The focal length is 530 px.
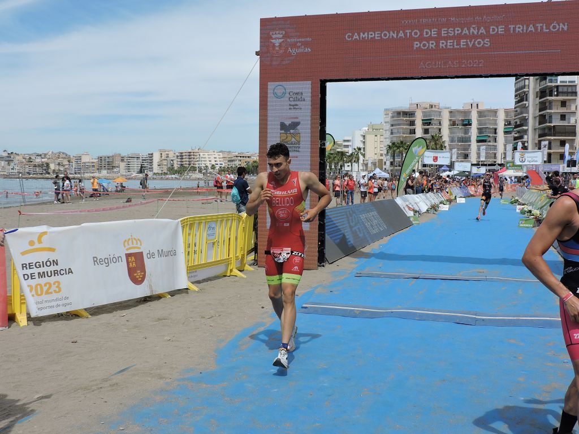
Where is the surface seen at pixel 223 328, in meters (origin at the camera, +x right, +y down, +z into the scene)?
(-0.81, 1.36, 6.47)

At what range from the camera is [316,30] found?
1055cm

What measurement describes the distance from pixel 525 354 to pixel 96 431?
4.07m

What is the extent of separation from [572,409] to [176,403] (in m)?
2.77

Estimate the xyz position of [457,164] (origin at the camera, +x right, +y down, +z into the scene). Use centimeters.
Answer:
(2434, -759, 7669)

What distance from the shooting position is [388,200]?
2112cm

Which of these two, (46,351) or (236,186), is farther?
(236,186)

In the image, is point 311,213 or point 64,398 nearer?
point 64,398

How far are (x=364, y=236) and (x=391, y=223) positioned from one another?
3964 mm

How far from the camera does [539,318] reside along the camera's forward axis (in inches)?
259

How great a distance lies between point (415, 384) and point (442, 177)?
51.1m

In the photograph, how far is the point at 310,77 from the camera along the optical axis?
1069cm

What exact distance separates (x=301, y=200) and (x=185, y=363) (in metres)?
1.95

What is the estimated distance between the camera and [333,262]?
464 inches

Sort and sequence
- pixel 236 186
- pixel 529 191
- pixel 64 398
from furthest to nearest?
1. pixel 529 191
2. pixel 236 186
3. pixel 64 398

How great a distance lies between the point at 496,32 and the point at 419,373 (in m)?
7.33

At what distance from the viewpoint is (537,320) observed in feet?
21.4

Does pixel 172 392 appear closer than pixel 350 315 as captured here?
Yes

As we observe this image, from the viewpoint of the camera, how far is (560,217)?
2842mm

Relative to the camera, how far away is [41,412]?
13.1 ft

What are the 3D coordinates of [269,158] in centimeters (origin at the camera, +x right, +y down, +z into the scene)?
(-20, -57, 514)

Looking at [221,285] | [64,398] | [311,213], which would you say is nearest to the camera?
[64,398]

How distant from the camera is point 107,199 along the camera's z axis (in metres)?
38.0
